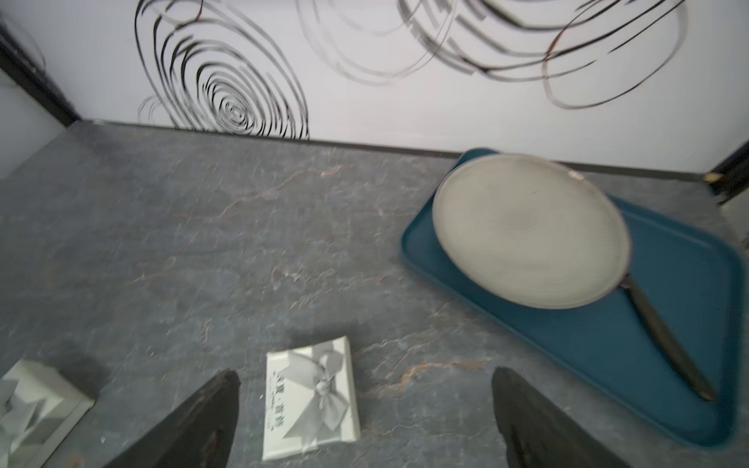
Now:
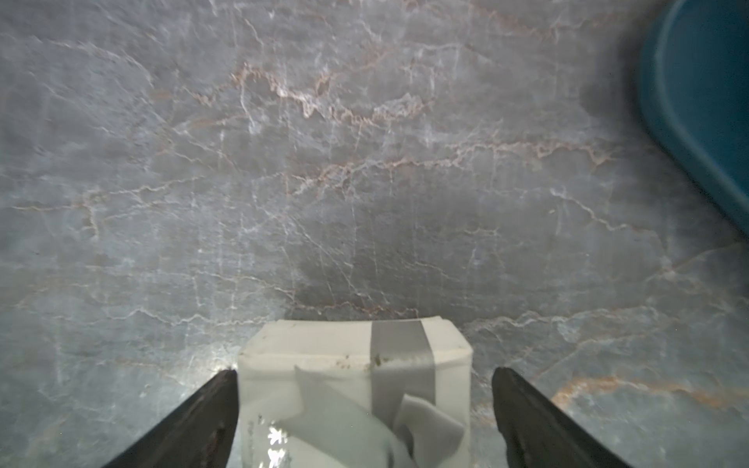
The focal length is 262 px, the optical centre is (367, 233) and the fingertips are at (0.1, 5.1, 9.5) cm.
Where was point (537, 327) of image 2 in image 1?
[389, 345]
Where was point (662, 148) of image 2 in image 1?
[417, 272]
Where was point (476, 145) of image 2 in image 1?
[355, 280]
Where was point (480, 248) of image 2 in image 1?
[361, 317]
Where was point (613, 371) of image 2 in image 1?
[424, 359]
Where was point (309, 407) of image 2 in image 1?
[291, 364]
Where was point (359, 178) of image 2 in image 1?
[314, 298]
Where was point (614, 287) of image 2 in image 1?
[416, 323]
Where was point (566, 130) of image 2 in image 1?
[386, 270]
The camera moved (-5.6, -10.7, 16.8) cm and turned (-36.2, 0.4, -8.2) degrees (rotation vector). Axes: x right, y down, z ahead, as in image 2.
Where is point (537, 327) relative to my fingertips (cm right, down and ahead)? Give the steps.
In image 1: (389, 345)
Lens distortion: small
With the camera's turn undone = (389, 345) rotated by (36.2, -0.4, 8.2) degrees = (382, 175)
Disparity in x = 382 − 537 = -155 px
Pixels from centre = 382 − 367 = 15 px
Depth = (focal length × move right − pixels from centre × move ahead) / disparity = (262 × (-5.6) − 15 × 16.8) / (-155) = (-1467.2 − 252) / (-155) = -1719.2 / (-155) = 11.1 cm
Right of the camera ≈ 7.2 cm
Down from the camera ≈ 3.7 cm
From the fingertips = (right, down, depth) − fingertips = (7.2, 3.7, 11.1) − (0.1, 5.1, 9.5) = (7.1, -1.4, 1.6) cm
Would the fingertips close on that exact spot? no
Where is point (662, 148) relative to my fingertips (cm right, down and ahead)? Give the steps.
In image 1: (417, 272)
Lens distortion: small
With the camera's turn undone = (417, 272) rotated by (36.2, -0.4, 8.2) degrees = (427, 104)
Disparity in x = 427 − 662 = -235 px
Pixels from centre = 427 − 367 = 60 px
Depth = (focal length × move right − pixels from centre × move ahead) / disparity = (262 × (-5.6) − 60 × 16.8) / (-235) = (-1467.2 − 1008) / (-235) = -2475.2 / (-235) = 10.5 cm
Right of the camera ≈ 11.9 cm
Down from the camera ≈ -3.2 cm
From the fingertips = (right, down, depth) − fingertips = (11.9, -3.2, 10.5) − (0.1, 5.1, 9.5) = (11.8, -8.3, 1.0) cm
Would the fingertips close on that exact spot? no
